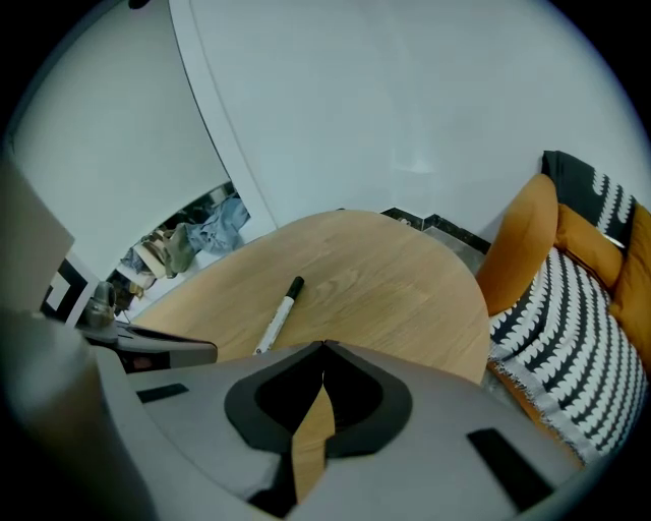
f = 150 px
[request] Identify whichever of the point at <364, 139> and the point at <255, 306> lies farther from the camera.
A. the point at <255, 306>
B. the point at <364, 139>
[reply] B
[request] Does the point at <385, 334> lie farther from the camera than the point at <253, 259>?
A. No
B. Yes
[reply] A
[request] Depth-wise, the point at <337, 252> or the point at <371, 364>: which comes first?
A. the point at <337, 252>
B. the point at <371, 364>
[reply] B
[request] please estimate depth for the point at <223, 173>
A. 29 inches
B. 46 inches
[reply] A
